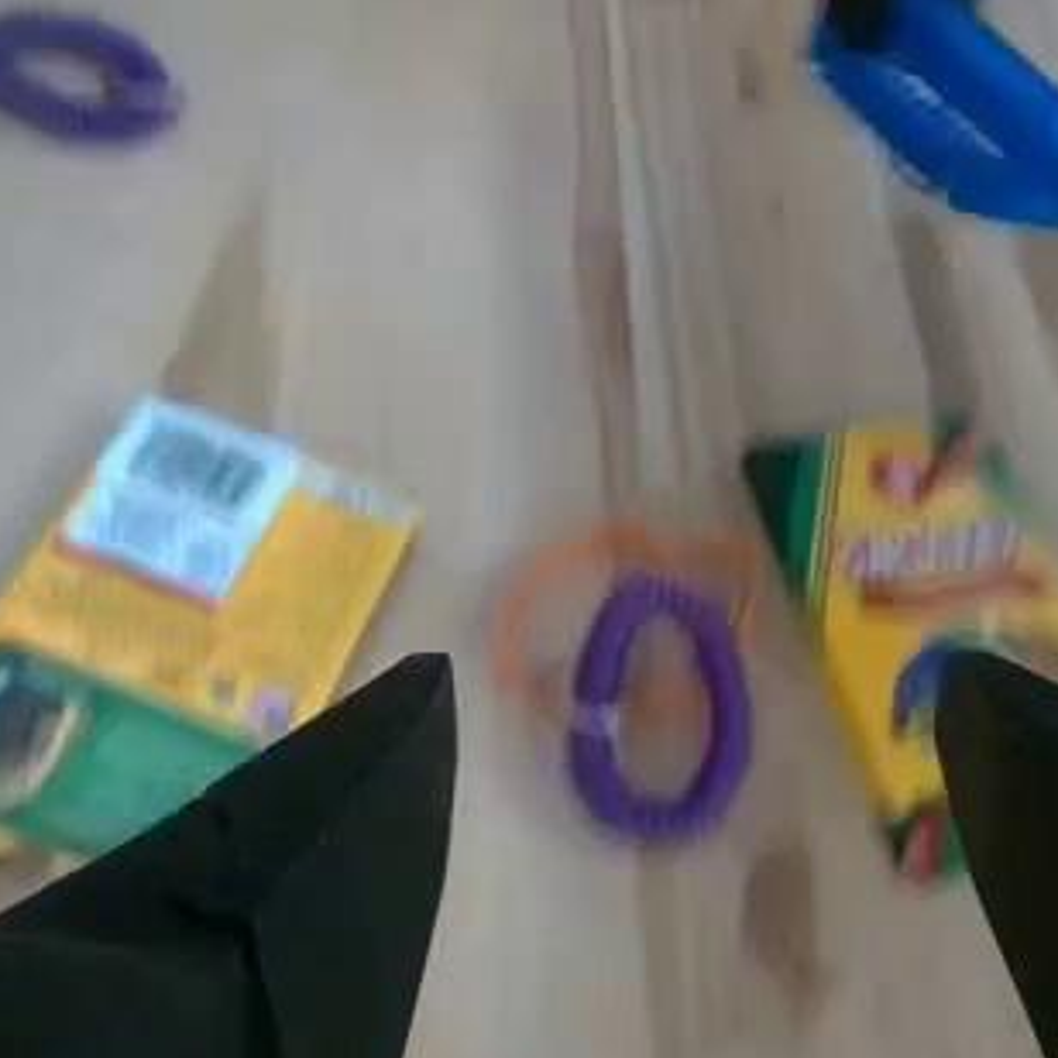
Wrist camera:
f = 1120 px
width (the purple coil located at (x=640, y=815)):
3.9 centimetres
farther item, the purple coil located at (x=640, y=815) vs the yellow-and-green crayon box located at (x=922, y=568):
The yellow-and-green crayon box
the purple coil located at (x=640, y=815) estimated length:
5.6 centimetres
